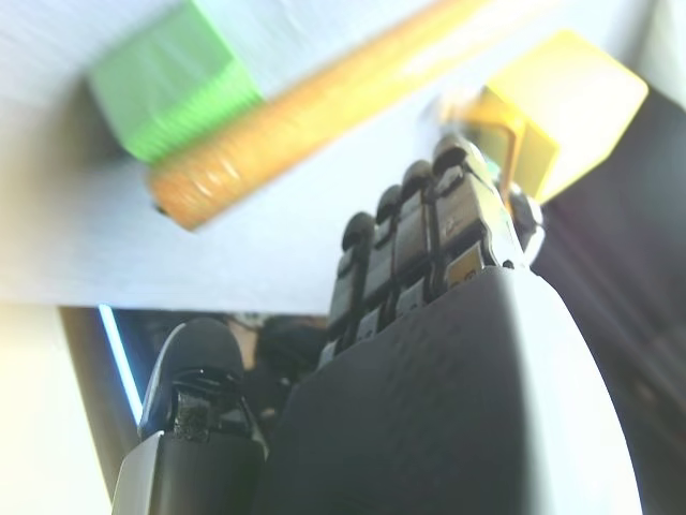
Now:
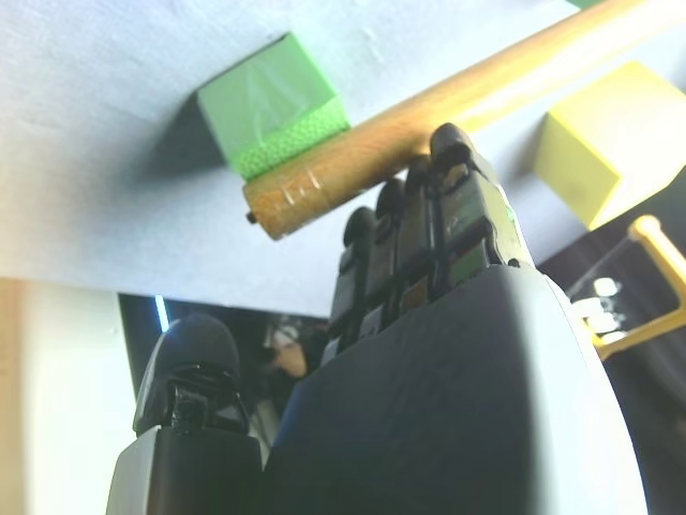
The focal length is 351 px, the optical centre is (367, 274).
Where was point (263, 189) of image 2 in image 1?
[169, 175]
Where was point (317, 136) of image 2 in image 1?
[225, 112]
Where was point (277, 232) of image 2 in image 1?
[192, 224]
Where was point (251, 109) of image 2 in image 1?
[147, 86]
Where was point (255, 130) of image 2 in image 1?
[152, 108]
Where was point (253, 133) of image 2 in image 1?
[150, 111]
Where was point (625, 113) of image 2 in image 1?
[560, 82]
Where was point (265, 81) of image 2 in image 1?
[162, 53]
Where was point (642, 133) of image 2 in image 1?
[577, 102]
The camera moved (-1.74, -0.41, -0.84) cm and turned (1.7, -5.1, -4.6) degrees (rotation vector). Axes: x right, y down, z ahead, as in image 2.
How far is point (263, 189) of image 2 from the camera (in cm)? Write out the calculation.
Match in image 1: (169, 175)
Lens distortion: small
Corrected for the turn = (169, 175) rotated by (-1.7, 5.1, 4.6) degrees = (217, 177)
Disparity in x = 217 - 263 = -46 px
Pixels from centre = 217 - 367 = -150 px
Depth = (focal length · move right - pixels from centre · move ahead) / disparity = (351 · (-1.74) - (-150) · (-0.84)) / (-46) = (-610.74 - 126) / (-46) = -736.74 / (-46) = 16.0 cm
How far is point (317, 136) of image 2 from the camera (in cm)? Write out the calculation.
Match in image 1: (225, 112)
Lens distortion: small
Corrected for the turn = (225, 112) rotated by (-1.7, 5.1, 4.6) degrees = (274, 120)
Disparity in x = 274 - 317 = -43 px
Pixels from centre = 274 - 367 = -93 px
Depth = (focal length · move right - pixels from centre · move ahead) / disparity = (351 · (-1.74) - (-93) · (-0.84)) / (-43) = (-610.74 - 78.12) / (-43) = -688.86 / (-43) = 16.0 cm
